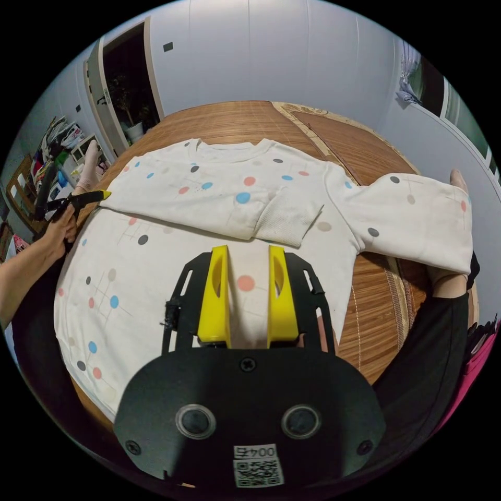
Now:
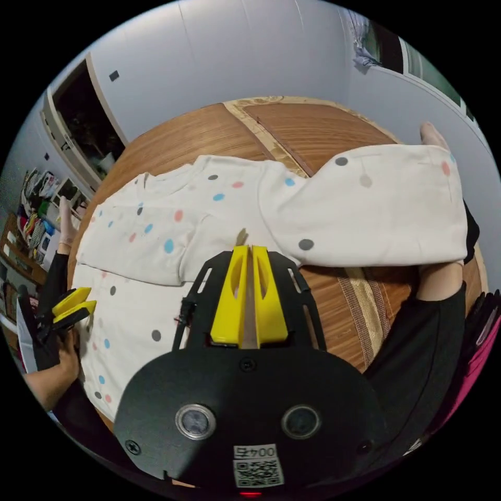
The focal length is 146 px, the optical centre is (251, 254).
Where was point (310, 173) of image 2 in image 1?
[361, 183]
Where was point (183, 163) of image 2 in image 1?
[241, 141]
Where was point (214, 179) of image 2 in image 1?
[279, 162]
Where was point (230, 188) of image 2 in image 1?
[297, 174]
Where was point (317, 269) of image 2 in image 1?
[372, 256]
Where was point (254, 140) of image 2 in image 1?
[310, 142]
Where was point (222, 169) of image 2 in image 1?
[286, 157]
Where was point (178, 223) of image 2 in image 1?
[246, 188]
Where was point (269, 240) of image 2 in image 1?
[341, 222]
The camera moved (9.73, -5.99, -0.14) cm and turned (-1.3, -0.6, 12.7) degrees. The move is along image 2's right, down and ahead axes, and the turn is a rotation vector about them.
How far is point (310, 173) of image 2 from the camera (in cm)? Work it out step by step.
In image 1: (361, 183)
Lens distortion: too large to triangulate
Depth by eye ≈ 25.9 cm
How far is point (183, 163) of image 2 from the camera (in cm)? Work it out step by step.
In image 1: (241, 141)
Lens distortion: too large to triangulate
Depth by eye ≈ 34.2 cm
